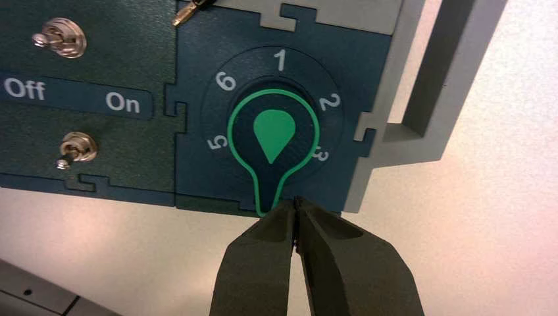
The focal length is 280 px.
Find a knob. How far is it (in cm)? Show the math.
Pixel: (273, 135)
Opposite edges: (238, 161), (319, 126)
Span in the image = sqrt((319 - 238)^2 + (161 - 126)^2) = 88 px
Actual span: about 4.1 cm
Distance from the camera = focal length * actual span / span in the image = 280 * 4.1 / 88 = 13.0 cm
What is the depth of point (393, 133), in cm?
15.6
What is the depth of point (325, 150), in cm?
15.3
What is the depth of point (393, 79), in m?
0.14
